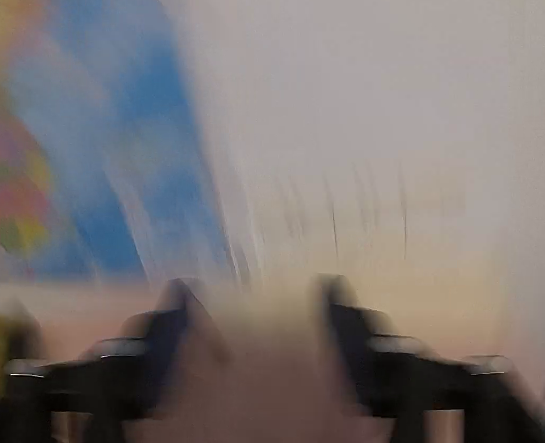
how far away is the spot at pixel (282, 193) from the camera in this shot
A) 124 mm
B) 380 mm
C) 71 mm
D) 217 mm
B) 380 mm
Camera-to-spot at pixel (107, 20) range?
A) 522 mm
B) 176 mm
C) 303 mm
C) 303 mm
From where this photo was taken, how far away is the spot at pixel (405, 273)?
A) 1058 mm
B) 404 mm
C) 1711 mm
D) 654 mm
B) 404 mm
